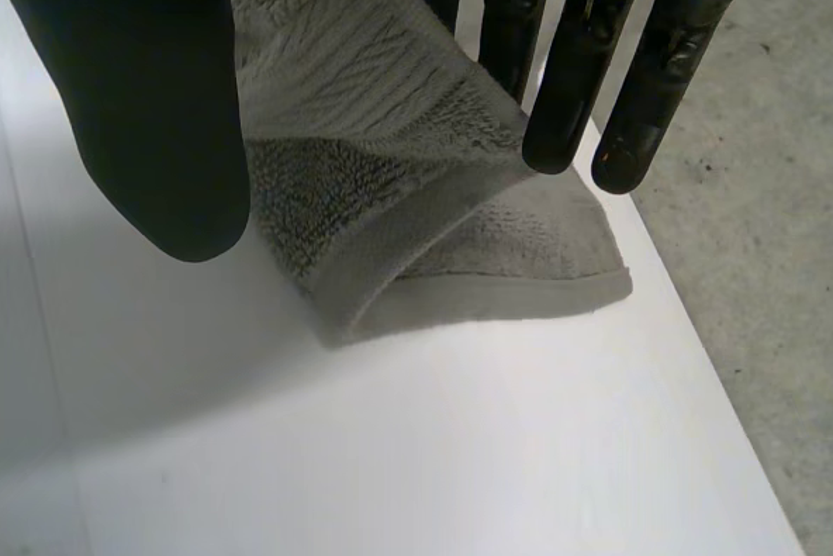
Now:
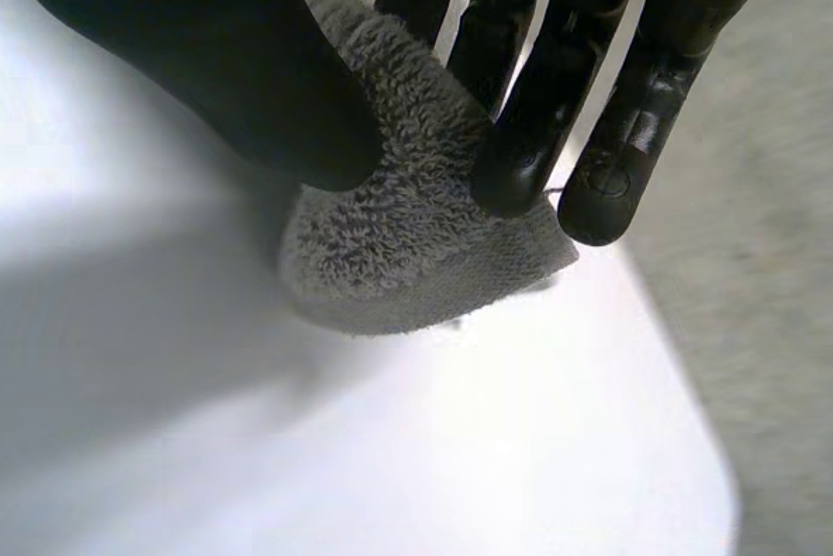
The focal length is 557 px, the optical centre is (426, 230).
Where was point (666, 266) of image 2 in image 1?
[758, 361]
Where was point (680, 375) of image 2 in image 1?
[778, 498]
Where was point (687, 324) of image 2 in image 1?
[786, 434]
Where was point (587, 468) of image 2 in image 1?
out of view
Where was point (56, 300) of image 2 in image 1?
out of view
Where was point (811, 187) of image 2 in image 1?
out of view
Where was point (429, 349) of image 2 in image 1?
[514, 460]
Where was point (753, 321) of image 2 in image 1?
out of view
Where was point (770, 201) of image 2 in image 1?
out of view
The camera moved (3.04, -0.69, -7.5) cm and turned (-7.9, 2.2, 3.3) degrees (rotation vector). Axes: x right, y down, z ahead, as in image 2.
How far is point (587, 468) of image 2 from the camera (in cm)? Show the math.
In image 1: out of view, so can't triangulate
Estimated depth: about 39.6 cm
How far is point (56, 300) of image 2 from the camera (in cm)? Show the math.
In image 1: out of view, so can't triangulate
Estimated depth: about 18.7 cm
